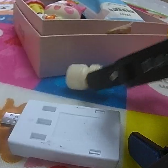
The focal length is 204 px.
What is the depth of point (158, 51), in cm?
9.1
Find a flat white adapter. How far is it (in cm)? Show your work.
Position in the image: (67, 137)
Endpoints: (14, 124), (120, 142)
Size in pixels = √((120 − 14)² + (142 − 124)²) = 108 px
Physical size ≈ 7.4 cm
Depth = focal length × physical size / size in pixels = 204 × 7.4 / 108 = 14.0 cm
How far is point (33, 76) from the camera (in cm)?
22.9
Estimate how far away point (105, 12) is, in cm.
25.9
